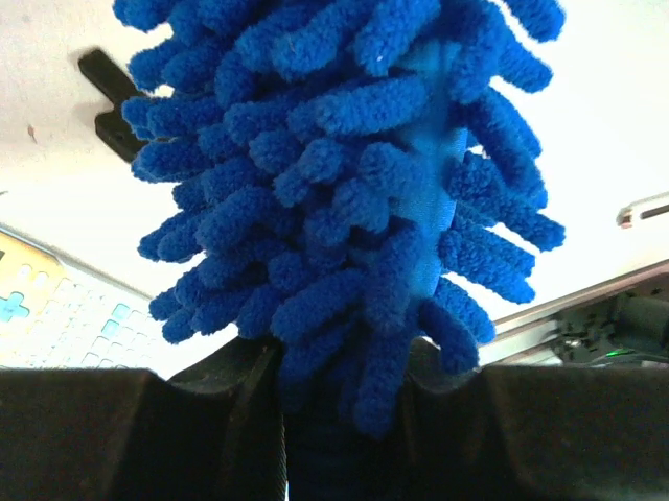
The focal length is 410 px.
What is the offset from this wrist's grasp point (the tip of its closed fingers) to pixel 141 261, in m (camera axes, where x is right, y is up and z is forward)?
(-0.139, 0.010, 0.149)

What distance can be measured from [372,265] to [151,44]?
28.1 cm

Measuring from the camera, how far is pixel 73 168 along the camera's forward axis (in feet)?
0.904

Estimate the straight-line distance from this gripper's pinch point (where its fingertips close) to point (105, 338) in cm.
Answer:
21.0

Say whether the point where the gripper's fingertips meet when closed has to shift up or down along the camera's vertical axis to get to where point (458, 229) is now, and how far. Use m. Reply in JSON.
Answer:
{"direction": "up", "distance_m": 0.023}

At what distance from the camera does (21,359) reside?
0.872 feet

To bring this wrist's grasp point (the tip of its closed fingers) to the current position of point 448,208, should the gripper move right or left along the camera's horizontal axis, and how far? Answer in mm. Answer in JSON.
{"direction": "right", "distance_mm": 27}

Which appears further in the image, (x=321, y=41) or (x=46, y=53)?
(x=46, y=53)

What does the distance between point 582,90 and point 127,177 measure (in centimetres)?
44.9

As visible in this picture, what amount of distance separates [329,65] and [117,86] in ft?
0.825

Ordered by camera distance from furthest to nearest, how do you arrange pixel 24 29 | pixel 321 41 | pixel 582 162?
pixel 582 162 → pixel 24 29 → pixel 321 41

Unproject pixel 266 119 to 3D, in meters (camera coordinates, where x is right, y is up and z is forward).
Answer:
(-0.014, 0.027, 0.084)

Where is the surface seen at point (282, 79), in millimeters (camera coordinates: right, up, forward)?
(-11, 36, 86)

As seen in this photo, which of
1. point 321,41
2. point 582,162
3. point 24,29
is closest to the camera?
point 321,41

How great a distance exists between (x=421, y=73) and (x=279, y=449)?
8.8cm

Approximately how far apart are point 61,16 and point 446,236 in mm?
305

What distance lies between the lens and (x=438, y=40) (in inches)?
3.09

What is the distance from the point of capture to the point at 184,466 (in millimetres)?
46

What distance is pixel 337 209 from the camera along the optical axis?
79 millimetres

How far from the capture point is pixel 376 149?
74 mm

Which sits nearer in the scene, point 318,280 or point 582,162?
point 318,280

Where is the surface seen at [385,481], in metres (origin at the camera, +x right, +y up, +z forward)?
(0.011, -0.051, 0.090)

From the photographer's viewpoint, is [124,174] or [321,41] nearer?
[321,41]

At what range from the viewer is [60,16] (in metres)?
0.263

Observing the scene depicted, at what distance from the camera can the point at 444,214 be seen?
3.48 inches

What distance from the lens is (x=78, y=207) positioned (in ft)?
0.917

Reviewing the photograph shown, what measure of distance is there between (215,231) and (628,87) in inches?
21.32
